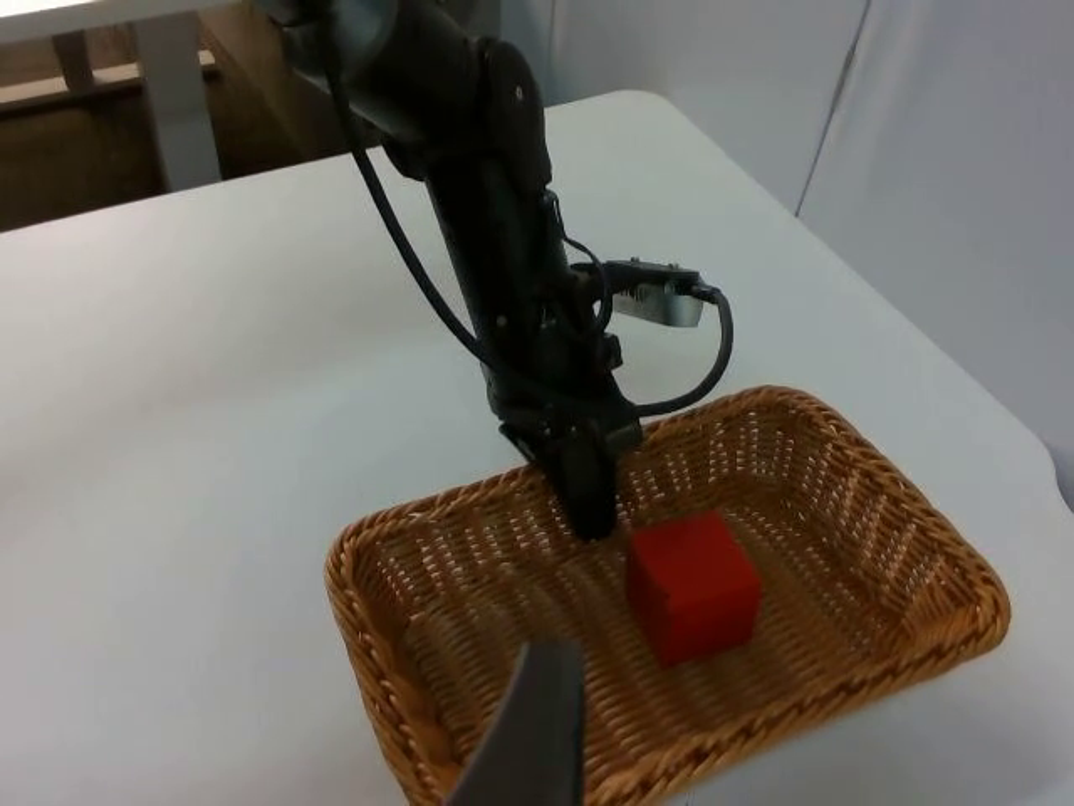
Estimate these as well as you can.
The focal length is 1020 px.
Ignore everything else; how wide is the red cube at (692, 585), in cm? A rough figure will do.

7 centimeters

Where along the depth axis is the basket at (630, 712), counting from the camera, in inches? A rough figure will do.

20 inches

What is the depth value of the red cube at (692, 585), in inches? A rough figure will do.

20 inches

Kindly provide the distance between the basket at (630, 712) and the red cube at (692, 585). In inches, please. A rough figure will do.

3 inches

